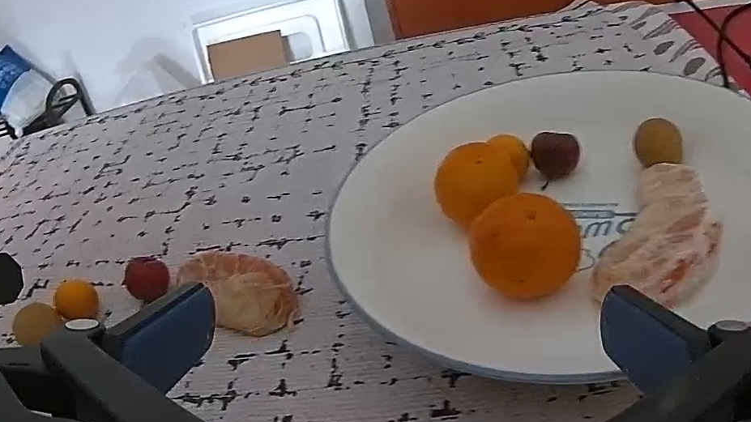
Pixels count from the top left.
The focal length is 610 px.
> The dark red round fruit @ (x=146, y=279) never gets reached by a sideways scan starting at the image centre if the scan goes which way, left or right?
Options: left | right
right
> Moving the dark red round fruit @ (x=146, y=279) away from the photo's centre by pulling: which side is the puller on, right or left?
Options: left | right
left
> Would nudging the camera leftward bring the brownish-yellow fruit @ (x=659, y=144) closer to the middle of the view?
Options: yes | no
no
